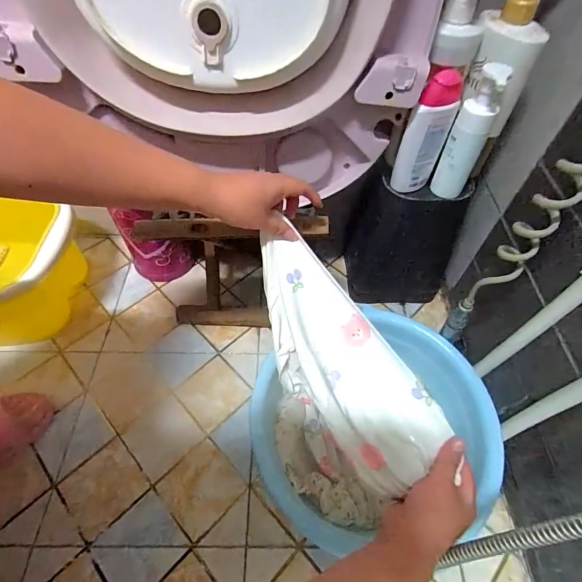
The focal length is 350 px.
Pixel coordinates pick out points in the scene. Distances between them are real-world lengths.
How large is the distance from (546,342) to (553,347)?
0.040ft

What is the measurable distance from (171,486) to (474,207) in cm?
67.1

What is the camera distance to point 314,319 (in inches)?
17.28

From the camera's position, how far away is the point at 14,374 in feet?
2.080

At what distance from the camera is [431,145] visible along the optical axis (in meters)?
0.498

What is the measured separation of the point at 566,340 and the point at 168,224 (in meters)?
0.543

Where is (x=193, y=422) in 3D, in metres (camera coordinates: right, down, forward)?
(-0.168, 0.226, 0.607)

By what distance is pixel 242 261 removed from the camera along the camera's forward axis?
2.674 feet

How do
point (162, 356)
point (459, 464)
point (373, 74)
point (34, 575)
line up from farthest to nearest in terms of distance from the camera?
point (162, 356) → point (34, 575) → point (373, 74) → point (459, 464)

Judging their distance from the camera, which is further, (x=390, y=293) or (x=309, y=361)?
(x=390, y=293)

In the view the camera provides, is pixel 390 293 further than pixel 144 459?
Yes

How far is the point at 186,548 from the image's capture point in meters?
0.504

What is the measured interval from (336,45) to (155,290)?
56.5 centimetres

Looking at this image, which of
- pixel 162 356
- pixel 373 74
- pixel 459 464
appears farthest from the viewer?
pixel 162 356

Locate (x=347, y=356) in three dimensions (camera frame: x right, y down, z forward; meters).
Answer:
(0.068, 0.078, 0.423)

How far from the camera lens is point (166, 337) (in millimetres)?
701

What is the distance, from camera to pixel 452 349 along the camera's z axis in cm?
55.0

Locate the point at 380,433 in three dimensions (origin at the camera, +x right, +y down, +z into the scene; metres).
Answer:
(0.100, 0.159, 0.395)

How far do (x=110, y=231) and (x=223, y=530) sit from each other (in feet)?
2.218

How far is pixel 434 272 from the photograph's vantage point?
2.278ft

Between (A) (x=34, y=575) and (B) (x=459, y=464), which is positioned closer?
(B) (x=459, y=464)

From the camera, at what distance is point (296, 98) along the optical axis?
1.482 feet

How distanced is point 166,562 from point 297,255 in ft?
1.525
